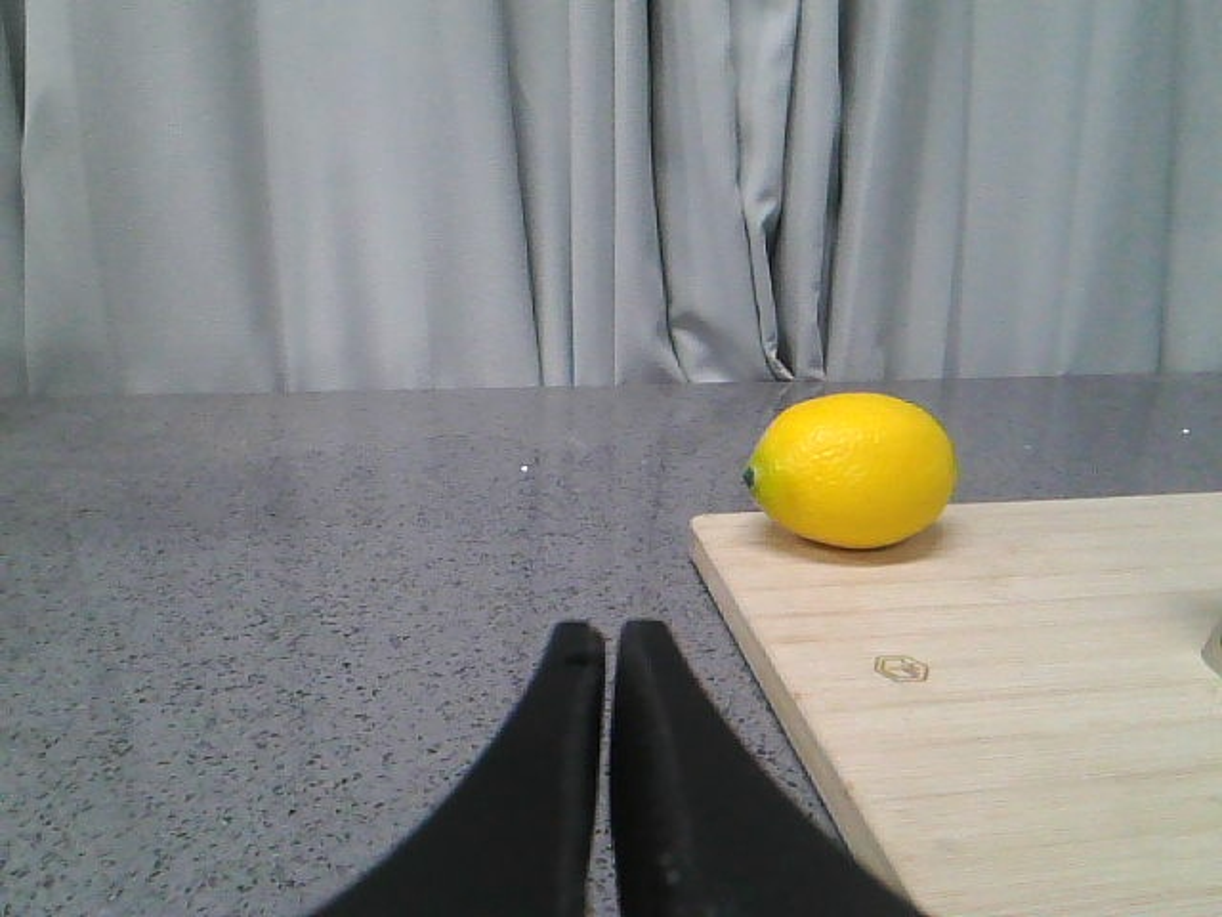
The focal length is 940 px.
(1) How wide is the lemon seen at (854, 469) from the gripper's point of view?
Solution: around 8.5 centimeters
